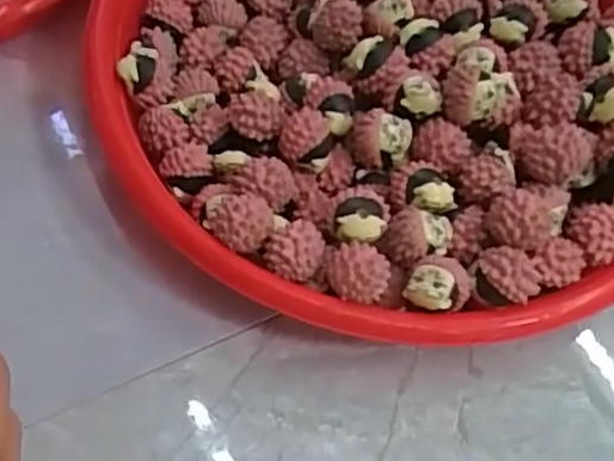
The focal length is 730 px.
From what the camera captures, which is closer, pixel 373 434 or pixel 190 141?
pixel 373 434

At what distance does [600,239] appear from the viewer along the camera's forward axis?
26.1 centimetres

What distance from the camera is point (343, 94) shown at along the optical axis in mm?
282

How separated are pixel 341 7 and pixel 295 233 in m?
0.10

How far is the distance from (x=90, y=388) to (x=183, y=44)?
5.50 inches

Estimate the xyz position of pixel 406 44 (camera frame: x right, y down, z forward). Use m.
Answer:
(0.035, -0.067, 0.295)

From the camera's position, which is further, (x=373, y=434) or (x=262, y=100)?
(x=262, y=100)

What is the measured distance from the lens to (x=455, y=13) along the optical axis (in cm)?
30.9

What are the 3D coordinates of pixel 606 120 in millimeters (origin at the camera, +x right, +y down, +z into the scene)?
(106, -37, 290)

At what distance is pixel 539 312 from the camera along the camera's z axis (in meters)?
0.25

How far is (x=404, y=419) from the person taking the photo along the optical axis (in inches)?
9.80

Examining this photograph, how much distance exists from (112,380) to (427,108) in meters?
0.15

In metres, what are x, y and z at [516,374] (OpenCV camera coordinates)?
(0.073, 0.052, 0.264)

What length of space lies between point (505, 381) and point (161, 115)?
15.6 centimetres

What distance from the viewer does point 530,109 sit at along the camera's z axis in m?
0.28

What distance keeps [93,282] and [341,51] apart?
5.18 inches

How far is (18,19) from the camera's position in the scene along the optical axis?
0.30 metres

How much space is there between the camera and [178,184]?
26.7cm

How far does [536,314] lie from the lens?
0.25 meters
